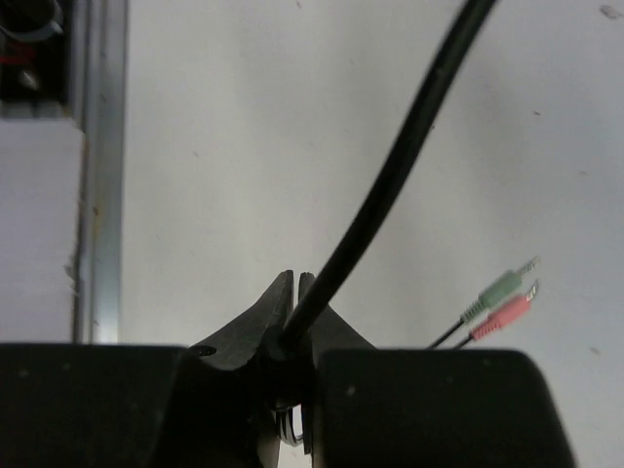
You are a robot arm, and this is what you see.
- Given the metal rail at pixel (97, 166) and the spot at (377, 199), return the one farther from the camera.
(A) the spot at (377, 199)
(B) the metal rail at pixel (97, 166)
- B
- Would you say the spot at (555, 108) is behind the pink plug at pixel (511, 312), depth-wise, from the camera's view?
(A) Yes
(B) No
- A
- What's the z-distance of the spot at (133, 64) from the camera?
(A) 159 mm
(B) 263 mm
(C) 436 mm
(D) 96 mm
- C
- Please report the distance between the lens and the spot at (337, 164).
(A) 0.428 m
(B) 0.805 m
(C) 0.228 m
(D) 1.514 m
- A
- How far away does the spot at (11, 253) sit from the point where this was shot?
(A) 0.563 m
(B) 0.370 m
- B
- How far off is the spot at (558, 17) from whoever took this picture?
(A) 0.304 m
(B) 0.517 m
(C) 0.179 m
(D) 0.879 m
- B
